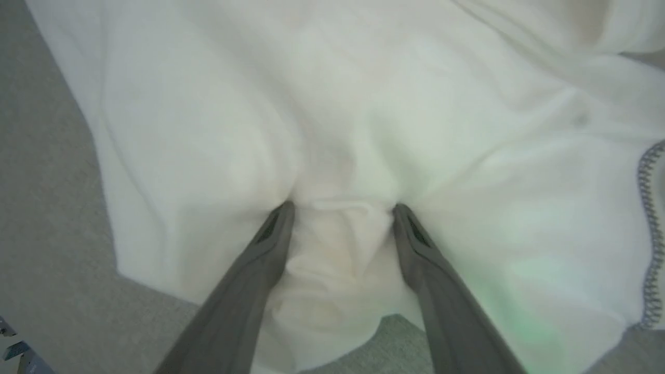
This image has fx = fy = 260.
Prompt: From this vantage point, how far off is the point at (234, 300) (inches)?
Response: 2.7 in.

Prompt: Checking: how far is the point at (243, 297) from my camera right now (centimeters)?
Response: 6.9 cm.

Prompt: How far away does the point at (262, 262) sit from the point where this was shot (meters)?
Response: 0.078 m.

